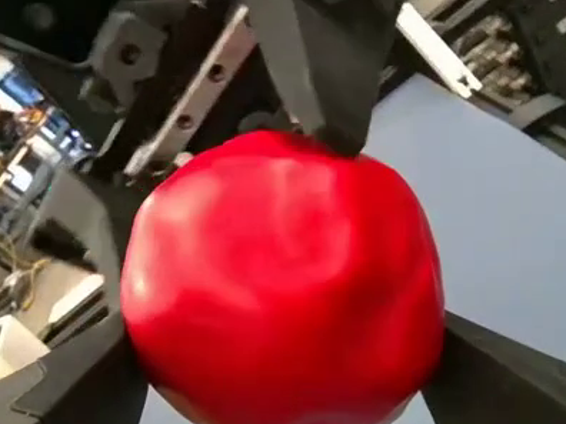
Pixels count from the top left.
How far is the red fruit from my fingertips?
approximately 33 millimetres
